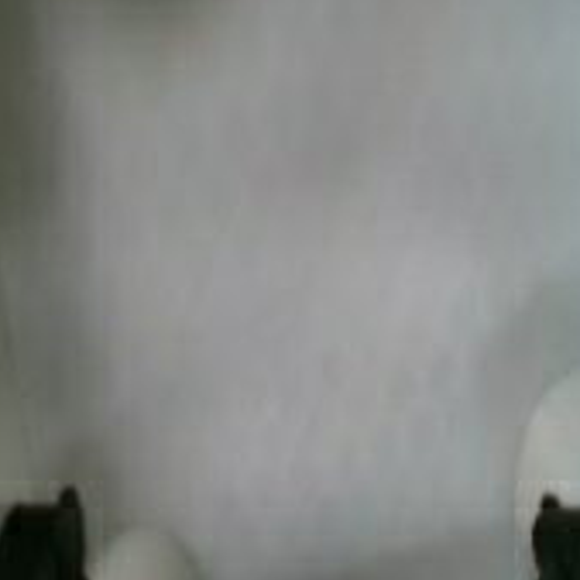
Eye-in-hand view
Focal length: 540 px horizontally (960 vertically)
Which lies at the greater depth: the surface at (427, 365) or the surface at (180, 132)?
Answer: Probably the surface at (427, 365).
Which lies at the greater depth: the surface at (571, 331) or the surface at (303, 84)?
Answer: Probably the surface at (571, 331).
What's the camera's distance to the surface at (550, 66)?
Answer: It's roughly 12.6 cm from the lens.
I'd like the distance from the camera to the surface at (540, 77).
Answer: 12.6 cm or so.
depth from camera for the surface at (420, 372)
Answer: It's about 13.8 cm away.
Roughly how far is the surface at (427, 365) from the surface at (420, 372) in the actual scene?
Answer: I get 0.2 cm.
Could you work out the distance between the surface at (540, 77) and the surface at (571, 331)?
Answer: Just about 4.0 cm.
